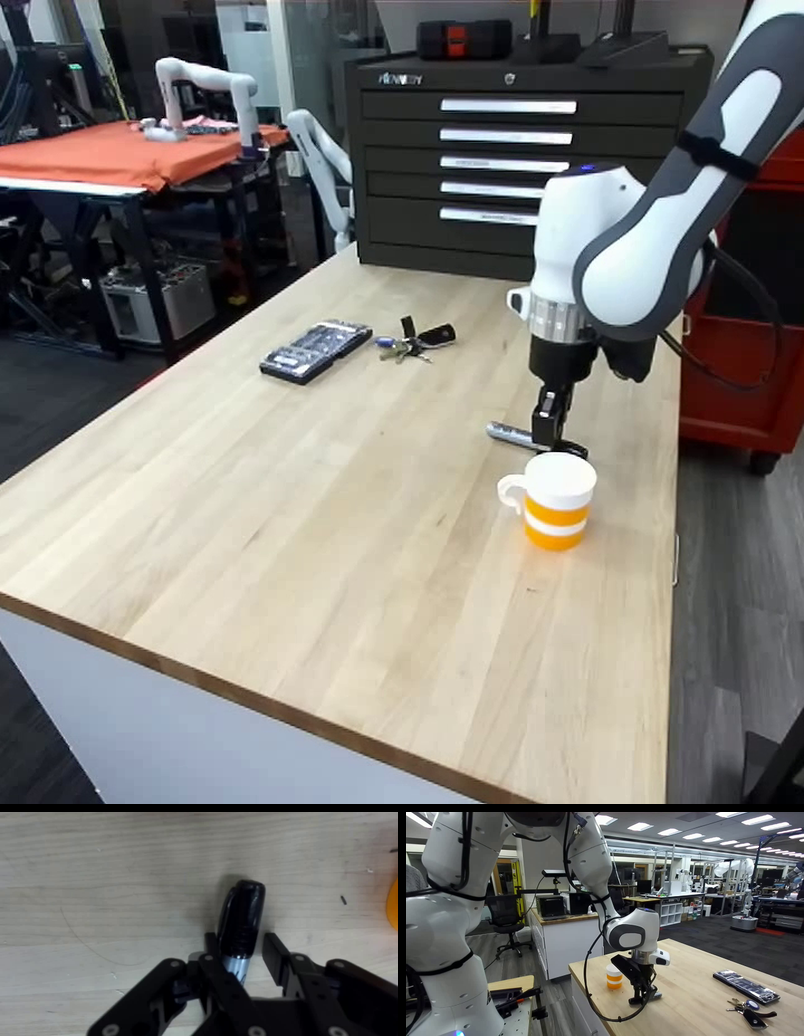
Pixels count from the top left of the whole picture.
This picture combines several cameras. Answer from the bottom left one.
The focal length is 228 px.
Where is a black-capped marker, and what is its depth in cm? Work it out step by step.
Location: (244, 917)
Endpoints: (218, 926), (258, 934)
Size in pixels = √((258 − 218)² + (934 − 926)²) = 41 px
Physical size ≈ 2.6 cm
Distance = focal length × physical size ÷ size in pixels = 228 × 2.6 ÷ 41 = 14.5 cm
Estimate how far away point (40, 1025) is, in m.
0.190
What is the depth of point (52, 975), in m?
0.174
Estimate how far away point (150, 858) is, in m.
0.147
